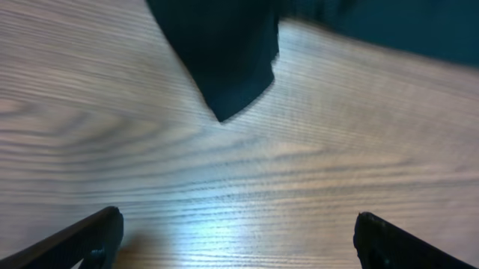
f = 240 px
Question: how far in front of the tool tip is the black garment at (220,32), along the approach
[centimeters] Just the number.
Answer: 13.9

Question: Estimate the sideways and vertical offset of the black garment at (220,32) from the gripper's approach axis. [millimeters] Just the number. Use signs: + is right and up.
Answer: [-15, 61]

